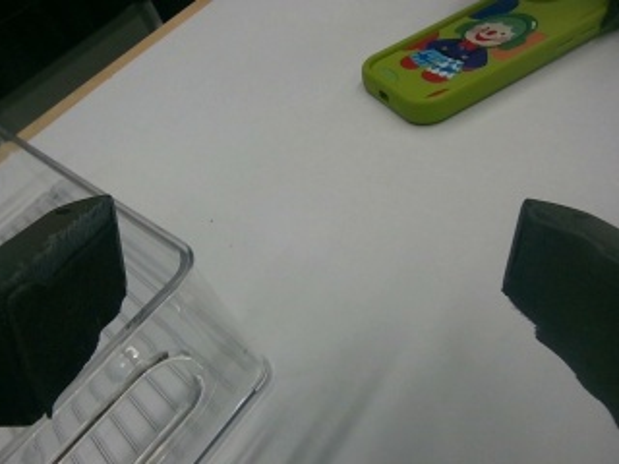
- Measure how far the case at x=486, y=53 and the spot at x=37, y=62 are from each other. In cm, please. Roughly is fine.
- Approximately 178 cm.
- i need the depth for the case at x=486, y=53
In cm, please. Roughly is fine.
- It's about 25 cm away.
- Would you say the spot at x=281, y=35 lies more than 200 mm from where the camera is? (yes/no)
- yes
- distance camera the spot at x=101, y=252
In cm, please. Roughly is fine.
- Its depth is about 8 cm.
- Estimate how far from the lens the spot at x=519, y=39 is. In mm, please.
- About 250 mm from the camera.
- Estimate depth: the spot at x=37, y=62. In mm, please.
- Somewhere near 1517 mm.
